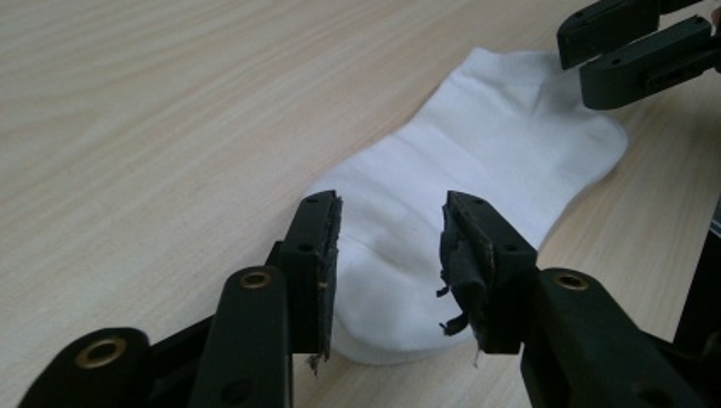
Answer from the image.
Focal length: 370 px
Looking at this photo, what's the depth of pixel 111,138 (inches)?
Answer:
The depth is 6 in.
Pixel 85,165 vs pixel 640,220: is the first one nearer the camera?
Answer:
Yes
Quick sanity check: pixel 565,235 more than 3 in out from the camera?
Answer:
Yes
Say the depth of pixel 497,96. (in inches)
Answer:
Pixel 497,96 sits about 8 in away.
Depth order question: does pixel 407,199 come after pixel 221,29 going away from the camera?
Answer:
No
